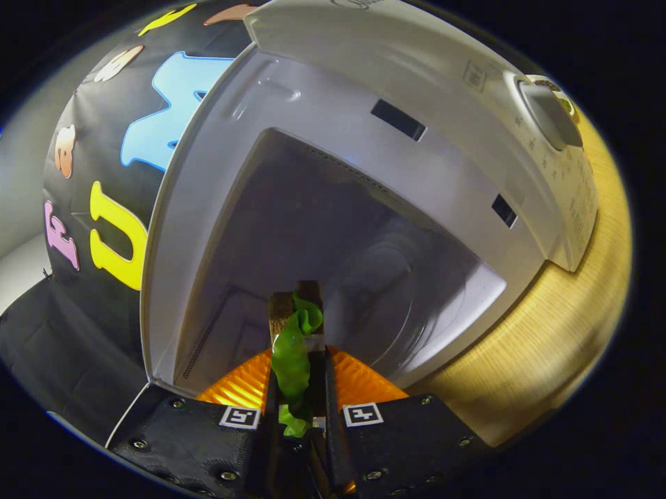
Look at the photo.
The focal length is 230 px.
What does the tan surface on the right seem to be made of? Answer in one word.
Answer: Wood
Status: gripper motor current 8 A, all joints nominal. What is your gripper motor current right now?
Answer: My gripper motor current is 8 A.
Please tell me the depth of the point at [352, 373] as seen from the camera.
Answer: 9.8 cm
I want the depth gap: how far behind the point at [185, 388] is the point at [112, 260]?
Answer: 23.7 cm
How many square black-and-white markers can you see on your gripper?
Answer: There are two square markers on the gripper.
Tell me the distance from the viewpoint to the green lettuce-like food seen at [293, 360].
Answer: 9.5 cm
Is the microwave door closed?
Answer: No, it's open.
